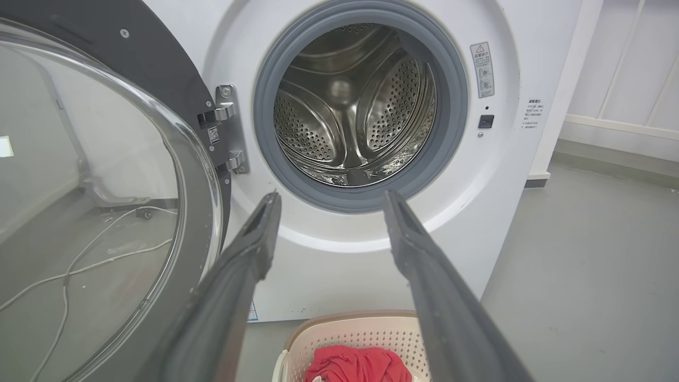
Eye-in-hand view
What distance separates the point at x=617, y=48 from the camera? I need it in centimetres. 125.2 cm
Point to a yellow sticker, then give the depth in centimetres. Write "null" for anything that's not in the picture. null
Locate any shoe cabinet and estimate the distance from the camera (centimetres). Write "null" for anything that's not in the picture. null
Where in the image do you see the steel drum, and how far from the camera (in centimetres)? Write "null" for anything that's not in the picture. x=352, y=112, 80.0 cm
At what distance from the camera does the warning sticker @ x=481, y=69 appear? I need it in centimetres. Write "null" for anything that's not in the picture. 39.5 cm
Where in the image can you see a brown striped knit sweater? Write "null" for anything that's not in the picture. null
